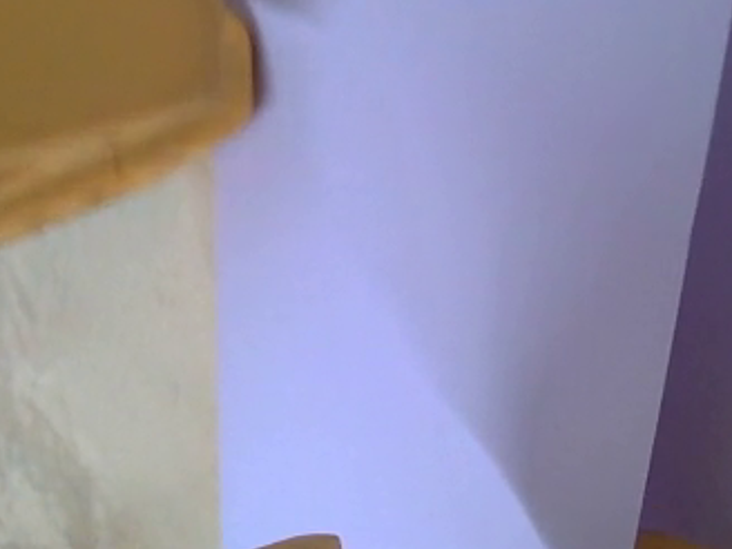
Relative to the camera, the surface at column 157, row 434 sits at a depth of 8 in.
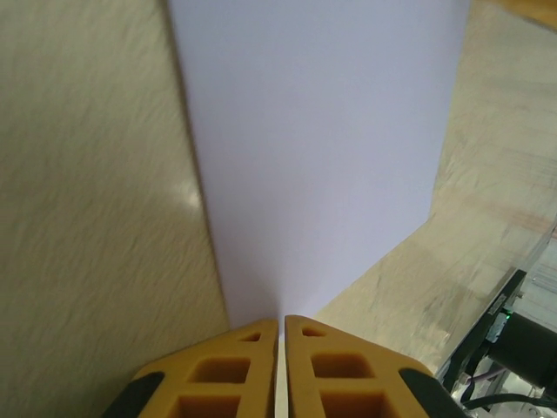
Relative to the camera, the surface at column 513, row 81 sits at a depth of 6 in.
